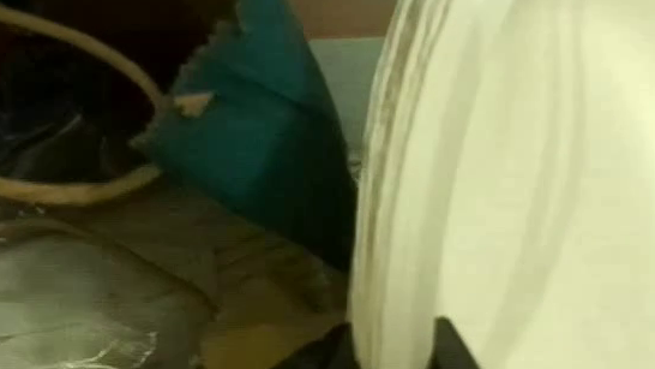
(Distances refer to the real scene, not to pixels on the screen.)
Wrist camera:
- Judging from the image, how far is the spot at (356, 353) from the spot at (0, 67)?
- 12.4 inches
- Judging from the image, how far is the spot at (92, 283) from the spot at (174, 283)?
- 1.1 inches
- Judging from the image, how far is the spot at (1, 53) from the spot at (110, 250)?
- 5.9 inches
- camera distance: the spot at (92, 283) less than the spot at (1, 53)?
- yep
